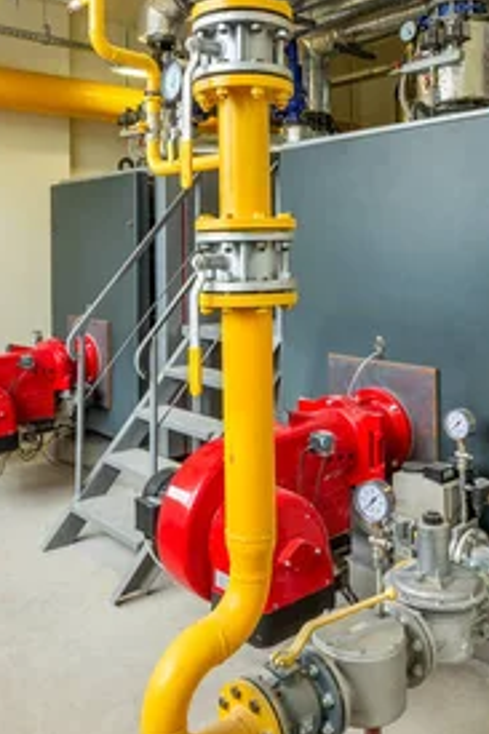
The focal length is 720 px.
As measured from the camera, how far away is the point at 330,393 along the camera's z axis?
259cm

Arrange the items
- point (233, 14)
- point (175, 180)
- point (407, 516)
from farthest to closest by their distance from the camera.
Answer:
1. point (175, 180)
2. point (407, 516)
3. point (233, 14)

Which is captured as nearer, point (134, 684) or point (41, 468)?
point (134, 684)

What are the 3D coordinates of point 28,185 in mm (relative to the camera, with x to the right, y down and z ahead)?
(-1606, -1375, 5168)

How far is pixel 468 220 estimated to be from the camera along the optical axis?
2041mm

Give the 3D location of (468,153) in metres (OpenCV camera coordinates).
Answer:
(0.66, -0.63, 2.01)

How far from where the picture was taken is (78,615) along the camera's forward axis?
2.74 metres

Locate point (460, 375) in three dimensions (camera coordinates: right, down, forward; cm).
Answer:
(64, 1, 214)

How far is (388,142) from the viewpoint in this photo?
2.23 meters

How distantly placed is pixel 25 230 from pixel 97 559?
2.87 m

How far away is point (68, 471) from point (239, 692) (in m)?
3.14

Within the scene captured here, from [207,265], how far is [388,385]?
3.82 ft

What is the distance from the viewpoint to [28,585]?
2979mm

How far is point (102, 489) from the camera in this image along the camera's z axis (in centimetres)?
346

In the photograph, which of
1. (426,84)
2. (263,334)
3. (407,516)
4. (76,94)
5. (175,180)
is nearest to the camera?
(263,334)

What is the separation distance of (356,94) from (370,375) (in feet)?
14.7

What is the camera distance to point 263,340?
141cm

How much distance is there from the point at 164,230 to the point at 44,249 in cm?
177

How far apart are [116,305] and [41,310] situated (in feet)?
5.02

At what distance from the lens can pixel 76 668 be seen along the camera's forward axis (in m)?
2.42

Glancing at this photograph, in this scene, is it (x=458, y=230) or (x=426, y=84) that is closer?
(x=458, y=230)

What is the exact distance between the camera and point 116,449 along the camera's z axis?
11.3 ft

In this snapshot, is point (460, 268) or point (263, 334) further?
point (460, 268)
